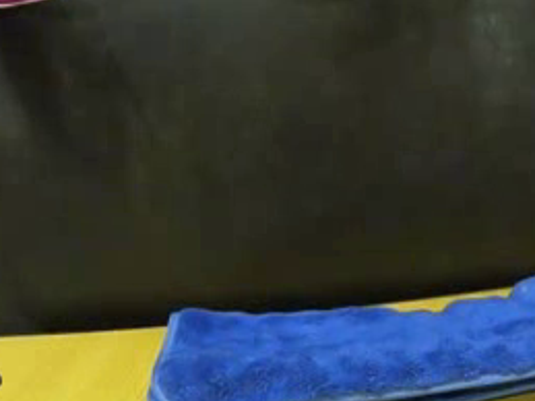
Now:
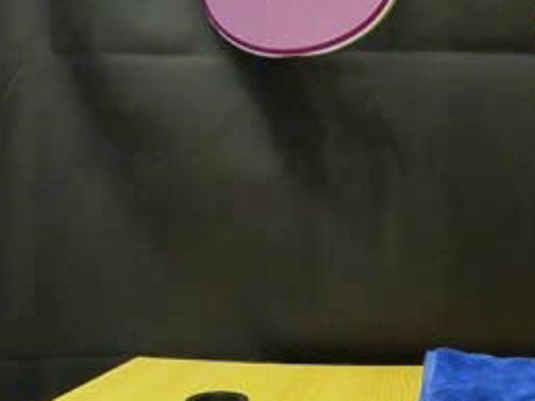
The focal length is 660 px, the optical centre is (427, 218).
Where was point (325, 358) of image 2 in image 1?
[93, 324]
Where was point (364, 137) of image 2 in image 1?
[97, 84]
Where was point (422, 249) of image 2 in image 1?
[168, 200]
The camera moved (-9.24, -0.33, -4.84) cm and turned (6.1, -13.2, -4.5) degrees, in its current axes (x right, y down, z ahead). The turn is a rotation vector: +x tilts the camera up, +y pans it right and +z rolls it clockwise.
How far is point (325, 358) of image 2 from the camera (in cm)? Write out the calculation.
Match in image 1: (93, 324)
Lens distortion: too large to triangulate
Estimated depth: about 66.4 cm
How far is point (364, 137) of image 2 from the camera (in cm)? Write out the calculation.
Match in image 1: (97, 84)
Lens distortion: too large to triangulate
Estimated depth: about 63.3 cm
